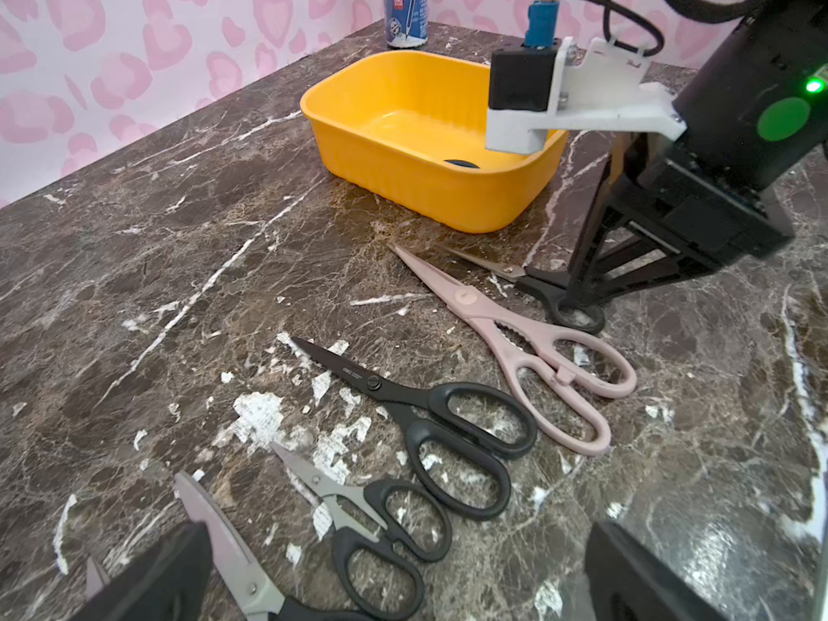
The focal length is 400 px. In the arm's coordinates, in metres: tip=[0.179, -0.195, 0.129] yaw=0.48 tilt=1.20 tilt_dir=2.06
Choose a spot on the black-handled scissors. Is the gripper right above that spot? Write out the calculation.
Black-handled scissors: pixel (276, 615)
Going straight down, the gripper lands at: (409, 616)
Error right in the image ≈ -0.063 m
Error up in the image ≈ 0.001 m
Image right, in the arm's axes = (cos(yaw), sin(yaw)) = (cos(0.48), sin(0.48)) = (0.887, 0.462)
Image up, in the arm's axes = (-sin(yaw), cos(yaw)) = (-0.462, 0.887)
Move = error right · image right + error up · image up = -0.063 · (0.887, 0.462) + 0.001 · (-0.462, 0.887) = (-0.056, -0.028) m
Goal = tip + move = (0.179, -0.195) + (-0.056, -0.028) = (0.123, -0.223) m
Length of the move = √((-0.056)² + (-0.028)²) = 0.063 m
Lined up (within 0.02 m)? 0.063 ≥ 0.02, so no
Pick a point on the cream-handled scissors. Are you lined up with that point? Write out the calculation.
Cream-handled scissors: pixel (465, 301)
Going straight down, the gripper lands at: (409, 616)
Error right in the image ≈ 0.047 m
Error up in the image ≈ 0.176 m
Image right, in the arm's axes = (cos(yaw), sin(yaw)) = (cos(0.48), sin(0.48)) = (0.887, 0.462)
Image up, in the arm's axes = (-sin(yaw), cos(yaw)) = (-0.462, 0.887)
Move = error right · image right + error up · image up = 0.047 · (0.887, 0.462) + 0.176 · (-0.462, 0.887) = (-0.040, 0.178) m
Goal = tip + move = (0.179, -0.195) + (-0.040, 0.178) = (0.139, -0.017) m
Length of the move = √((-0.040)² + 0.178²) = 0.182 m
Lined up (within 0.02 m)? 0.182 ≥ 0.02, so no
